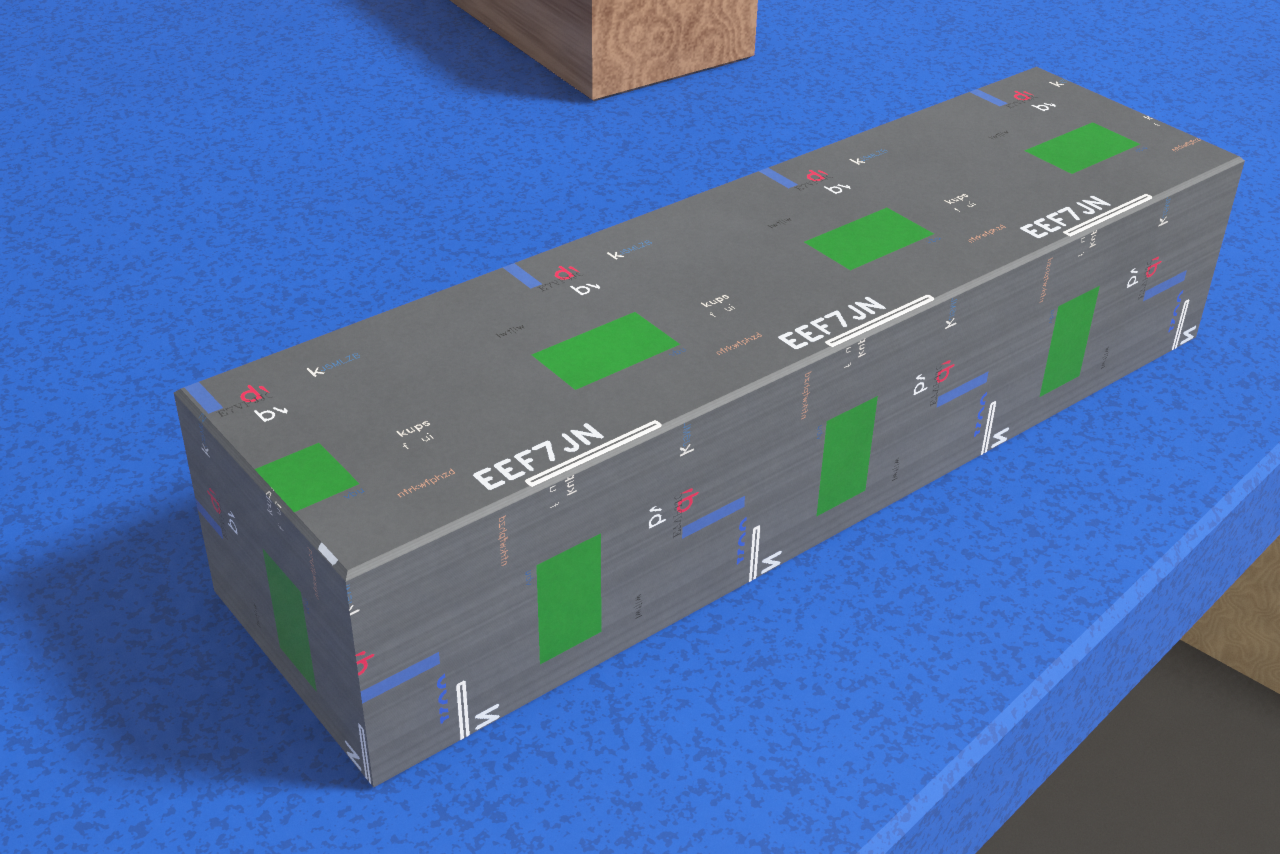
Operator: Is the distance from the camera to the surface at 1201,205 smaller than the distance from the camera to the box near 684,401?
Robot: No
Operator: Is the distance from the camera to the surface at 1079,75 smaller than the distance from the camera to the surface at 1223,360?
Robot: No
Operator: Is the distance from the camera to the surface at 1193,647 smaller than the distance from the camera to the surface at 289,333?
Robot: No
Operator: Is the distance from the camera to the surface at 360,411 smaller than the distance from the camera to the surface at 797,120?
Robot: Yes
